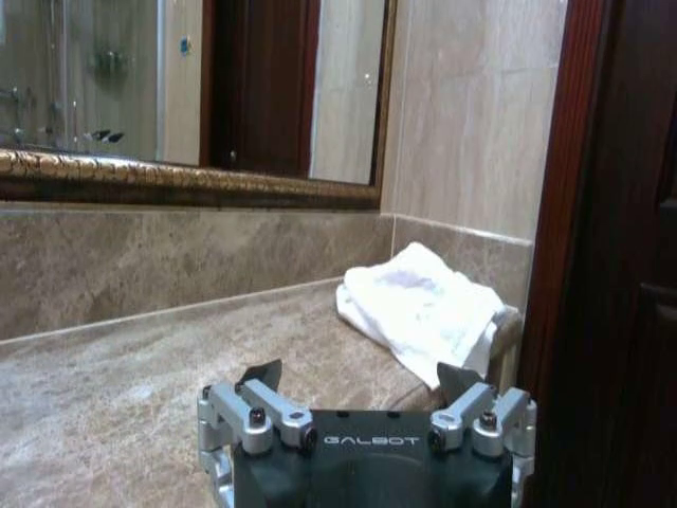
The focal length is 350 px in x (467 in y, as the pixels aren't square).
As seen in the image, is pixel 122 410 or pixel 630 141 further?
pixel 630 141

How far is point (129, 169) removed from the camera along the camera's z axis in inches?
17.98

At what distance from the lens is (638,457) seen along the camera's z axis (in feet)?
2.384

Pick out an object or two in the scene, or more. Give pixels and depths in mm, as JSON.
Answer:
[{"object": "towel", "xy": [423, 309], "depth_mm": 483}]

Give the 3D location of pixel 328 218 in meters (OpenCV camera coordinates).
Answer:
(-0.033, -0.068, 0.764)

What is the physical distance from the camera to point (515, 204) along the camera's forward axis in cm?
76.4

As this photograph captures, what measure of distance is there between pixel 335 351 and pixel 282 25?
0.910 meters

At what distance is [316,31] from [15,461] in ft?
3.516

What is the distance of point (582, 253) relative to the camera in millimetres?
770

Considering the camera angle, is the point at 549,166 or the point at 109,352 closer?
the point at 109,352

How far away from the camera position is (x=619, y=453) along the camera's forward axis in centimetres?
74.6

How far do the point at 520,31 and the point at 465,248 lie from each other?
375 mm

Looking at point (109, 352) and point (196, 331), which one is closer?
point (109, 352)

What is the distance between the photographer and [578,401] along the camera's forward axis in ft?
2.592

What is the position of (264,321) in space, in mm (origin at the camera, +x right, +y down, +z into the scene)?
(-120, 72, 528)

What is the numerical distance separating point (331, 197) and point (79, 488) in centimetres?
58.5

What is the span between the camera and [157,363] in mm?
389

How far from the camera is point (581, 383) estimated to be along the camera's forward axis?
30.84 inches
